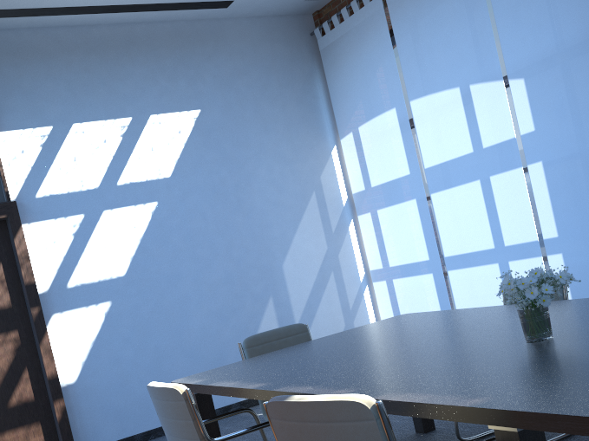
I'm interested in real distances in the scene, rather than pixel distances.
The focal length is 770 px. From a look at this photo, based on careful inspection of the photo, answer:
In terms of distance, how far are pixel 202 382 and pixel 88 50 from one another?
444cm

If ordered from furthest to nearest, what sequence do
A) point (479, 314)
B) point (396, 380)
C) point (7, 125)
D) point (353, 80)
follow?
1. point (353, 80)
2. point (7, 125)
3. point (479, 314)
4. point (396, 380)

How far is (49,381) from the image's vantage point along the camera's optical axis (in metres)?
6.74

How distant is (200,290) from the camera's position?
301 inches

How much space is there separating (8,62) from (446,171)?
4.13 m

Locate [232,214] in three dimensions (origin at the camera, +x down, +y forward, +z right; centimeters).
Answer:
(-6, 795, -64)

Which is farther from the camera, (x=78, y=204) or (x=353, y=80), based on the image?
(x=353, y=80)

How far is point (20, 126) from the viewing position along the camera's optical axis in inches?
279

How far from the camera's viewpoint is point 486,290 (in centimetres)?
699

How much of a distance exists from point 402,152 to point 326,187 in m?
1.14

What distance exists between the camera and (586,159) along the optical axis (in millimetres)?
5847

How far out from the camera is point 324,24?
8.47m

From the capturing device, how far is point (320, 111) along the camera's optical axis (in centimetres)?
866

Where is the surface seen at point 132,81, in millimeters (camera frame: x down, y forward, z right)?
(-1359, 7669, -1588)

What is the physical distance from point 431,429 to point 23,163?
4340 mm

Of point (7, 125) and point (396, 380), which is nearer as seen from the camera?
point (396, 380)

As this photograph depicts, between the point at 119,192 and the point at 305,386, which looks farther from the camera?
the point at 119,192

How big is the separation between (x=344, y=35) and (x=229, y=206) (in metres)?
2.16

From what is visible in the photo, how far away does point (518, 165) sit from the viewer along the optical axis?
6.44 meters

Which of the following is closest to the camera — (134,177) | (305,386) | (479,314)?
(305,386)

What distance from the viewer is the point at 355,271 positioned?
8.55m

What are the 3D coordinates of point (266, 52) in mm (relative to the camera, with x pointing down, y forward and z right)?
(-1797, 8454, -299)

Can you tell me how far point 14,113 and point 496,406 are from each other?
6021mm
